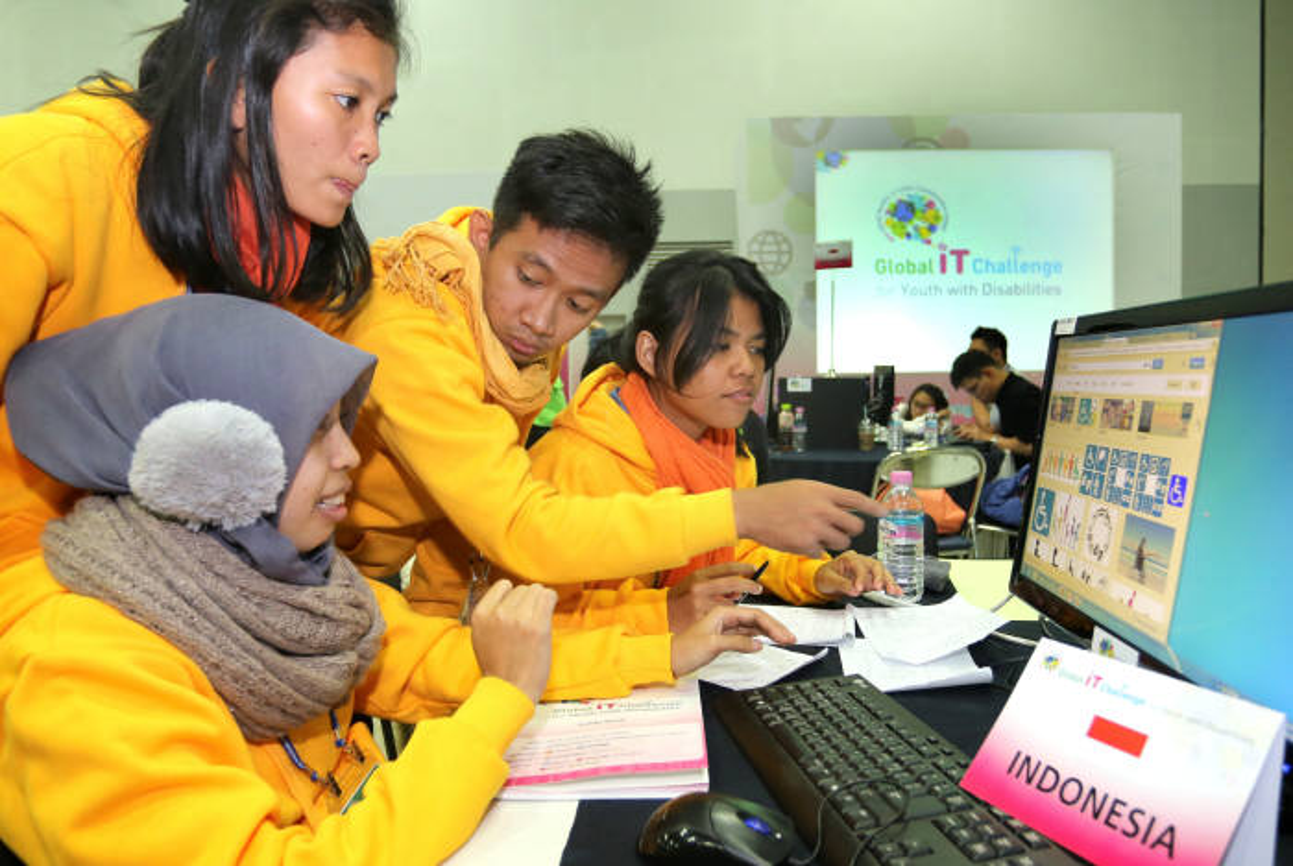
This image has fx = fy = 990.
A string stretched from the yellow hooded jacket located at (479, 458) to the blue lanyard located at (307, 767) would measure 0.355 metres.
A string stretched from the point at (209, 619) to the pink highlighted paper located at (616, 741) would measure 0.370 metres.
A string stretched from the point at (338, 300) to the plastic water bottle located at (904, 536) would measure 0.901 metres.
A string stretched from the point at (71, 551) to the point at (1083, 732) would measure 0.783 metres.
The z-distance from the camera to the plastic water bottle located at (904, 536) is 1.533 metres.
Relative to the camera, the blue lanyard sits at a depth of 0.931 metres.
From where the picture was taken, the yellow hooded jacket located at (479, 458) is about 1.095 metres away.
